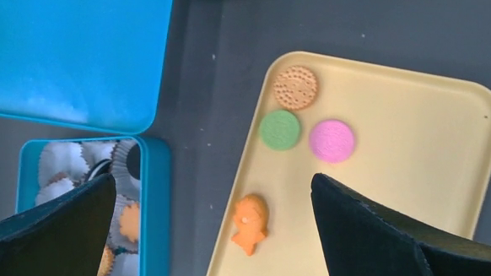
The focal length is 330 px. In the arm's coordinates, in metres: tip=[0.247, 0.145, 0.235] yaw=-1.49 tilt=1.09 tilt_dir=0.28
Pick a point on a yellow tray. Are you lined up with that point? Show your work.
Yellow tray: pixel (420, 160)
Spot straight below the gripper: (287, 189)
Gap right in the picture ≈ 0.127 m
Gap up in the picture ≈ 0.027 m
Picture right, in the arm's axes = (cos(yaw), sin(yaw)) = (cos(-1.49), sin(-1.49)) = (0.081, -0.997)
Picture up, in the arm's axes = (-sin(yaw), cos(yaw)) = (0.997, 0.081)
Move = gap right × picture right + gap up × picture up = 0.127 × (0.081, -0.997) + 0.027 × (0.997, 0.081) = (0.037, -0.124) m
New position = tip + move = (0.247, 0.145) + (0.037, -0.124) = (0.284, 0.021) m
Distance to move = √(0.037² + (-0.124)²) = 0.129 m
Lined up (within 0.02 m)? 0.129 ≥ 0.02, so no
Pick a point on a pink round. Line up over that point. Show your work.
Pink round: pixel (332, 142)
Spot straight below the gripper: (287, 189)
Gap right in the picture ≈ 0.048 m
Gap up in the picture ≈ 0.048 m
Picture right, in the arm's axes = (cos(yaw), sin(yaw)) = (cos(-1.49), sin(-1.49)) = (0.081, -0.997)
Picture up, in the arm's axes = (-sin(yaw), cos(yaw)) = (0.997, 0.081)
Move = gap right × picture right + gap up × picture up = 0.048 × (0.081, -0.997) + 0.048 × (0.997, 0.081) = (0.052, -0.044) m
New position = tip + move = (0.247, 0.145) + (0.052, -0.044) = (0.299, 0.101) m
Distance to move = √(0.052² + (-0.044)²) = 0.068 m
Already lined up (within 0.02 m)? 0.068 ≥ 0.02, so no
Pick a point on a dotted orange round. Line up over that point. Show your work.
Dotted orange round: pixel (294, 84)
Spot straight below the gripper: (287, 189)
Gap right in the picture ≈ 0.013 m
Gap up in the picture ≈ 0.110 m
Picture right, in the arm's axes = (cos(yaw), sin(yaw)) = (cos(-1.49), sin(-1.49)) = (0.081, -0.997)
Picture up, in the arm's axes = (-sin(yaw), cos(yaw)) = (0.997, 0.081)
Move = gap right × picture right + gap up × picture up = 0.013 × (0.081, -0.997) + 0.110 × (0.997, 0.081) = (0.111, -0.004) m
New position = tip + move = (0.247, 0.145) + (0.111, -0.004) = (0.358, 0.141) m
Distance to move = √(0.111² + (-0.004)²) = 0.111 m
Already lined up (within 0.02 m)? 0.111 ≥ 0.02, so no
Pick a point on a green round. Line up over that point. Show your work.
Green round: pixel (280, 128)
Spot straight below the gripper: (287, 189)
Gap right in the picture ≈ -0.005 m
Gap up in the picture ≈ 0.065 m
Picture right, in the arm's axes = (cos(yaw), sin(yaw)) = (cos(-1.49), sin(-1.49)) = (0.081, -0.997)
Picture up, in the arm's axes = (-sin(yaw), cos(yaw)) = (0.997, 0.081)
Move = gap right × picture right + gap up × picture up = -0.005 × (0.081, -0.997) + 0.065 × (0.997, 0.081) = (0.064, 0.010) m
New position = tip + move = (0.247, 0.145) + (0.064, 0.010) = (0.311, 0.155) m
Distance to move = √(0.064² + 0.010²) = 0.065 m
Already lined up (within 0.02 m)? 0.065 ≥ 0.02, so no
